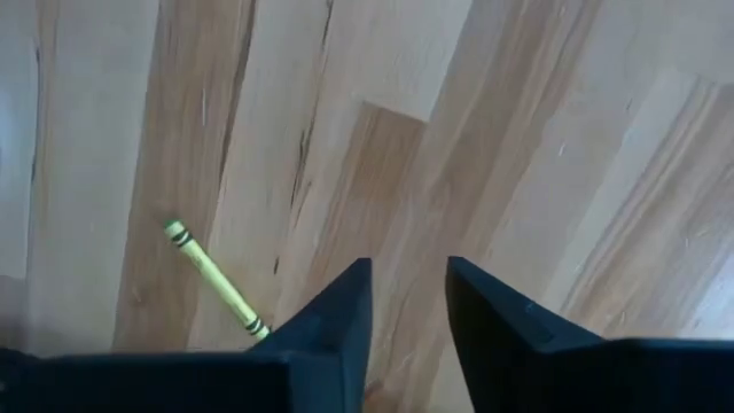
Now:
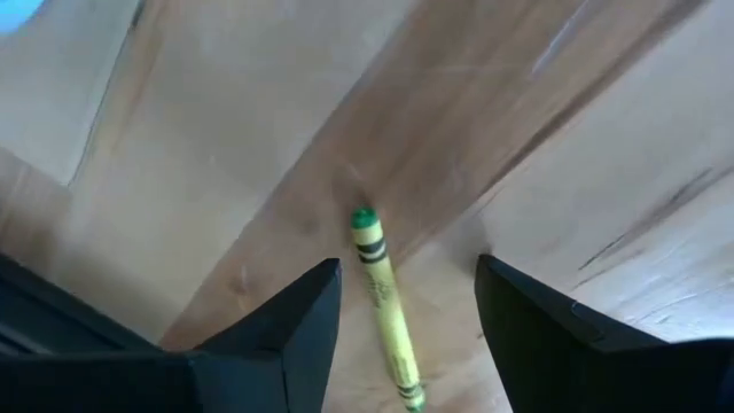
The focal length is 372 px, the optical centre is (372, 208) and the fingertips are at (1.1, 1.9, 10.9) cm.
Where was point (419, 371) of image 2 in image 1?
[254, 312]
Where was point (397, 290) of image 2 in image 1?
[209, 259]
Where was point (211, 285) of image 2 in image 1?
[121, 308]
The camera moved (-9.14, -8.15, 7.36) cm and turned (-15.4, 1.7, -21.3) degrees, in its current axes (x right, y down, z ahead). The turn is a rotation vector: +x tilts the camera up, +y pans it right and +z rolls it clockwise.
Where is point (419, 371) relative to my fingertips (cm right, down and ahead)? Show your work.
In image 1: (254, 312)
Lens distortion: small
Without the rotation = (254, 312) rotated by (15.4, -1.7, 21.3) degrees = (233, 161)
Disparity in y = 161 - 371 = -210 px
Pixels from centre = 161 - 208 = -47 px
Depth = (focal length * move down - pixels from centre * move ahead) / disparity = (372 * (-8.15) - (-47) * 7.36) / (-210) = (-3031.8 - (-345.92)) / (-210) = -2685.88 / (-210) = 12.8 cm
Right of the camera = (x - centre x) * depth / focal length = (419 - 372) * 12.8 / 372 = 1.6 cm
Down from the camera = (y - centre y) * depth / focal length = (371 - 208) * 12.8 / 372 = 5.6 cm
Offset = (right, down, depth) - fingertips = (1.6, 5.6, 12.8) - (1.1, 1.9, 10.9) = (0.5, 3.7, 1.9) cm
Would the fingertips close on that exact spot? no
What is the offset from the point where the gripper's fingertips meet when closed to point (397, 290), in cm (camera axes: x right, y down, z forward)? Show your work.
In image 1: (209, 259)
Lens distortion: small
Without the rotation = (209, 259) rotated by (15.4, -1.7, 21.3) degrees = (203, 93)
Disparity in y = 93 - 290 = -197 px
Pixels from centre = 93 - 208 = -115 px
Depth = (focal length * move down - pixels from centre * move ahead) / disparity = (372 * (-8.15) - (-115) * 7.36) / (-197) = (-3031.8 - (-846.4)) / (-197) = -2185.4 / (-197) = 11.1 cm
Right of the camera = (x - centre x) * depth / focal length = (397 - 372) * 11.1 / 372 = 0.7 cm
Down from the camera = (y - centre y) * depth / focal length = (290 - 208) * 11.1 / 372 = 2.4 cm
Offset = (right, down, depth) - fingertips = (0.7, 2.4, 11.1) - (1.1, 1.9, 10.9) = (-0.4, 0.5, 0.2) cm
Would the fingertips close on that exact spot? yes
